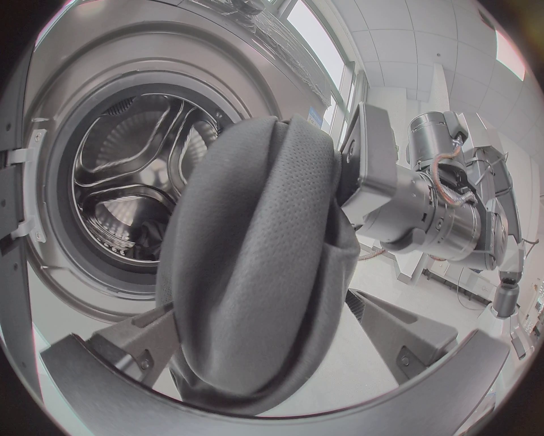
Seen from the camera, pixel <187, 121> lies at a depth of 14.3 inches.
Seen from the camera, pixel <302, 106> lies at a depth of 10.2 inches.
Seen from the camera, pixel <344, 183> lies at a depth of 2.5 inches.
Seen from the camera, pixel <354, 131> lies at a depth of 2.3 inches.
Seen from the camera, pixel <364, 220> lies at a depth of 3.0 inches.
Seen from the camera, pixel <179, 109> lies at a depth of 13.1 inches.
The photo places pixel <138, 202> at a depth of 13.1 inches.
